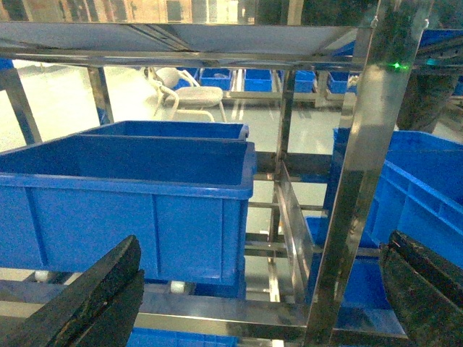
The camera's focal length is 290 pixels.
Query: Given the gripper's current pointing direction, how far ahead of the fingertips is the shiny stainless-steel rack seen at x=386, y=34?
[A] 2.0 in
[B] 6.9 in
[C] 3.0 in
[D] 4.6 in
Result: B
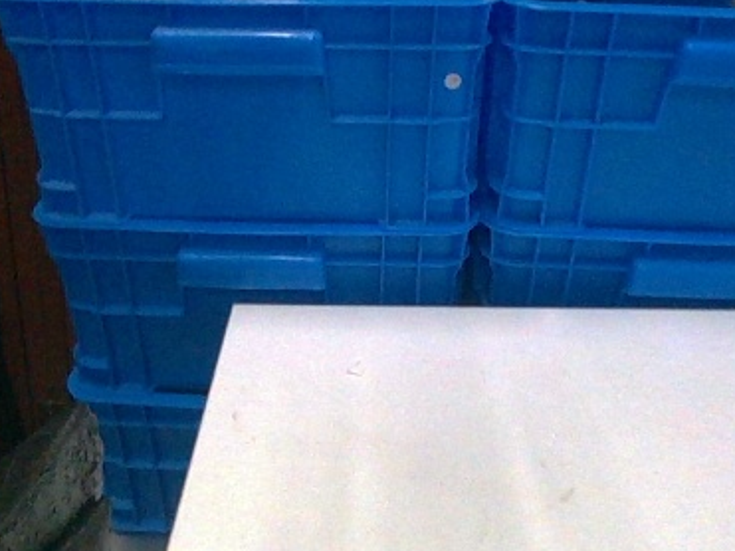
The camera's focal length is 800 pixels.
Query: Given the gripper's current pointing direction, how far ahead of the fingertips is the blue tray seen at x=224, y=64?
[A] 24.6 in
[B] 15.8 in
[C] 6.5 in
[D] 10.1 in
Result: B
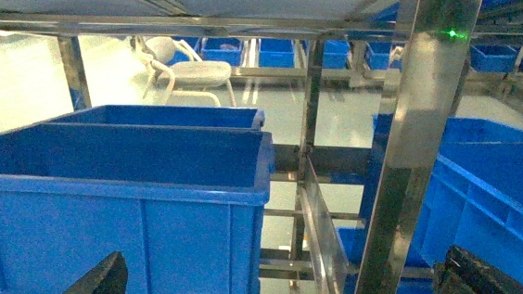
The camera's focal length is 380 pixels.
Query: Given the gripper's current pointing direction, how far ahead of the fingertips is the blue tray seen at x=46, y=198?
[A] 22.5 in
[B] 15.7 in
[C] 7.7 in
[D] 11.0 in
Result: D
